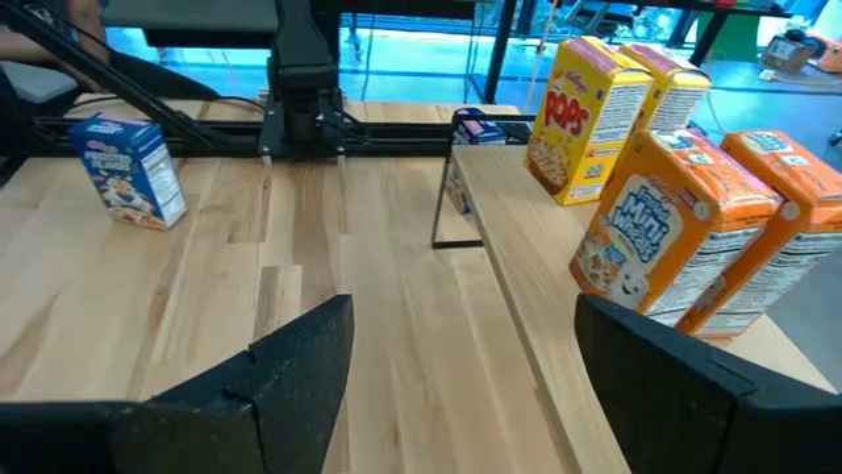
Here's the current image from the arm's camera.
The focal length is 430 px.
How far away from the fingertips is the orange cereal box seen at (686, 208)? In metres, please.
Roughly 0.173 m.
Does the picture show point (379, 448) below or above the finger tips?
Below.
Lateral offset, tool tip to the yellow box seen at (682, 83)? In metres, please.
Right by 0.181 m.
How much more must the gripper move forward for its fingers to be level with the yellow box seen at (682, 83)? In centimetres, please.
Roughly 24.6 cm.
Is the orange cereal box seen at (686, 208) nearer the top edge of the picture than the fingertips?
Yes.
